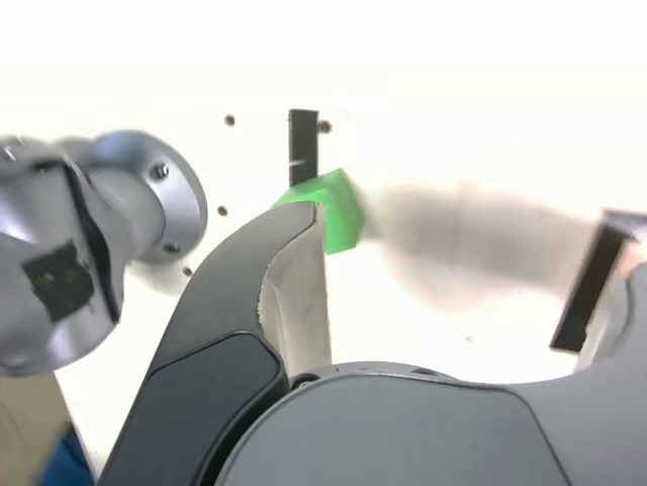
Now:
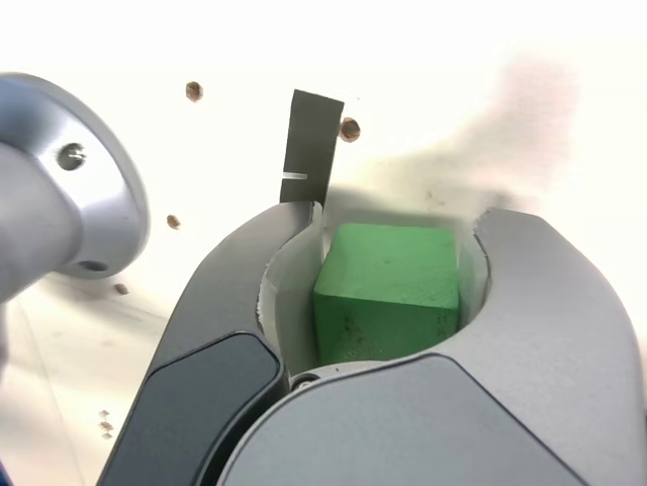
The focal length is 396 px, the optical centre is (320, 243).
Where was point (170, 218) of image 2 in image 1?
[220, 208]
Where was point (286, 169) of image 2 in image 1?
[292, 159]
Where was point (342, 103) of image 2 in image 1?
[317, 112]
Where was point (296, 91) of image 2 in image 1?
[290, 110]
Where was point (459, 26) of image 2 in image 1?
[373, 57]
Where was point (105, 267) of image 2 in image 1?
[178, 250]
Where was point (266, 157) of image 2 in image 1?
[278, 154]
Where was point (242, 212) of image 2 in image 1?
[267, 194]
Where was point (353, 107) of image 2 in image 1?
[325, 112]
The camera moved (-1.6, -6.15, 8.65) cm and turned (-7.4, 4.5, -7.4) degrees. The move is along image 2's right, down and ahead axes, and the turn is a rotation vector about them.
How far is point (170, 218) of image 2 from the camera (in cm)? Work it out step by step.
In image 1: (220, 208)
Lens distortion: small
With the camera's turn undone = (220, 208) rotated by (7.4, -4.5, 7.4) degrees = (193, 139)
Shift in y = 139 − 218 = -79 px
Pixels from centre = 139 − 243 = -104 px
Depth = (focal length × move down − pixels from centre × move ahead) / shift = (396 × (-6.15) − (-104) × 8.65) / (-79) = (-2435.4 − (-899.6)) / (-79) = -1535.8 / (-79) = 19.4 cm
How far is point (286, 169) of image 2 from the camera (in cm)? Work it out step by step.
In image 1: (292, 159)
Lens distortion: small
With the camera's turn undone = (292, 159) rotated by (7.4, -4.5, 7.4) degrees = (274, 98)
Shift in y = 98 − 169 = -71 px
Pixels from centre = 98 − 243 = -145 px
Depth = (focal length × move down − pixels from centre × move ahead) / shift = (396 × (-6.15) − (-145) × 8.65) / (-71) = (-2435.4 − (-1254.25)) / (-71) = -1181.15 / (-71) = 16.6 cm
